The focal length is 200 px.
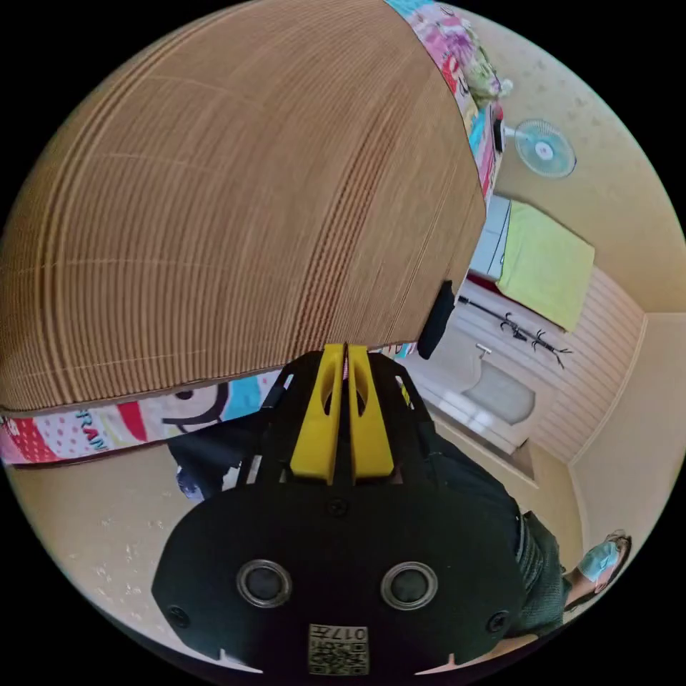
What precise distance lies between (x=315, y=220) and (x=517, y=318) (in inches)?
89.67

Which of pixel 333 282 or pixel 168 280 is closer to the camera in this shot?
pixel 168 280

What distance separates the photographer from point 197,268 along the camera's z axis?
16.0 cm

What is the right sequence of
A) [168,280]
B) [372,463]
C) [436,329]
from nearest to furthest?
[372,463] → [168,280] → [436,329]

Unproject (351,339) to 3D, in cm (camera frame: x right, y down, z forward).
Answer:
(1.6, -2.4, 44.7)

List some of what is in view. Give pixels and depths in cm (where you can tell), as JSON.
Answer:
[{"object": "brown woven mat", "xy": [235, 193], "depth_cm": 14.7}, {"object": "fan", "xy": [543, 146]}, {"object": "patterned sheet", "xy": [92, 432]}, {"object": "masked person", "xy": [600, 564]}, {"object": "yellow-green cloth", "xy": [546, 271]}]

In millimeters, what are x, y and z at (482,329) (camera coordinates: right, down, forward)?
(1536, -238, 1938)

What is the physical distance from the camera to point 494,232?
137.7cm

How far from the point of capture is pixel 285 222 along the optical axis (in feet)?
0.690

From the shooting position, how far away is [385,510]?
0.045 meters

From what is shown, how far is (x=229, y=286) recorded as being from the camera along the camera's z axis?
0.652 feet

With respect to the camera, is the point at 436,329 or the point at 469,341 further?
the point at 469,341

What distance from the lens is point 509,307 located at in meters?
1.654

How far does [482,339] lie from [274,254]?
94.02 inches

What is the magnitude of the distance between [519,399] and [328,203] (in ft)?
8.865

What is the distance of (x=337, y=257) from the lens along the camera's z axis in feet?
0.993

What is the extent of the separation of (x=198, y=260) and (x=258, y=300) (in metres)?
0.092

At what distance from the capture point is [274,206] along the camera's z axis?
188mm
